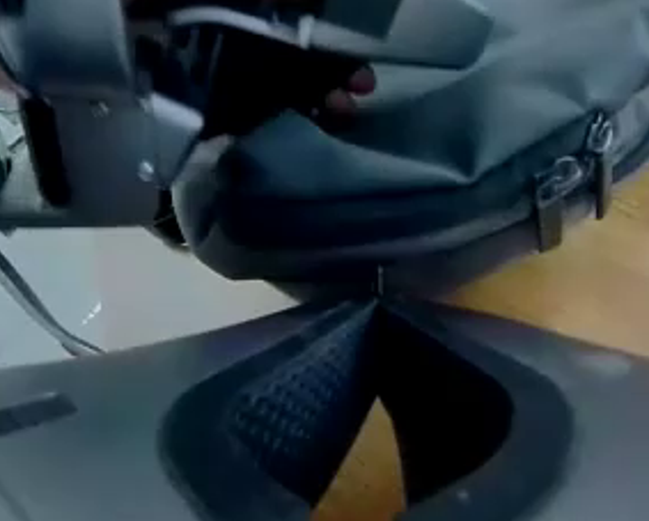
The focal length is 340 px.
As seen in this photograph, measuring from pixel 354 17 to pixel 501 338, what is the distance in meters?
0.095

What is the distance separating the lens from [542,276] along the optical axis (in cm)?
13.6

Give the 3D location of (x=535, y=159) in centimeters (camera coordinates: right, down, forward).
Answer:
(6.4, -2.7, 9.0)

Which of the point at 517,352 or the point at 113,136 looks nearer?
the point at 517,352

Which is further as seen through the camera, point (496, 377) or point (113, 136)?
point (113, 136)

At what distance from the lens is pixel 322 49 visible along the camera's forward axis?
93mm

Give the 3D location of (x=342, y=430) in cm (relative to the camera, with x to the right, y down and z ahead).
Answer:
(0.4, 4.2, 8.8)

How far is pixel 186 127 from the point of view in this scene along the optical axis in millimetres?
110

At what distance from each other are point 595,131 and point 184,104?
0.138 meters

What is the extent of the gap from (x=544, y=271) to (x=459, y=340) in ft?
0.321

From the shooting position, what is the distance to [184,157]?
4.64 inches

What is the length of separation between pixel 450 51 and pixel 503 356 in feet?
0.325

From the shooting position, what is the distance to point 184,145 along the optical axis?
4.51 inches

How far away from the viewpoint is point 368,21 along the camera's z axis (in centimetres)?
8.7

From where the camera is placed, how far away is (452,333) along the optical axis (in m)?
0.069

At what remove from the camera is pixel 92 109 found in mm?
97

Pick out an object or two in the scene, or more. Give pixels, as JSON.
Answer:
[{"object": "bag", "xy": [627, 28]}]
